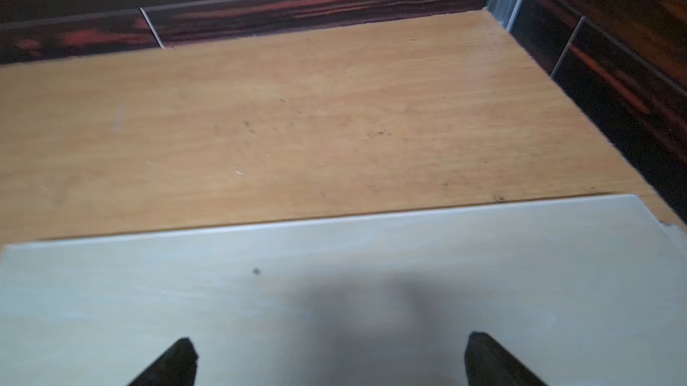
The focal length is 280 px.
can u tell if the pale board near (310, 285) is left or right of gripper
left
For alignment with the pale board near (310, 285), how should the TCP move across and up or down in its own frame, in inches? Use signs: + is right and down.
(-0.5, 1.8)
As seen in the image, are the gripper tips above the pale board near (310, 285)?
no
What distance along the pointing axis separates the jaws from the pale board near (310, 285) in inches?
3.1
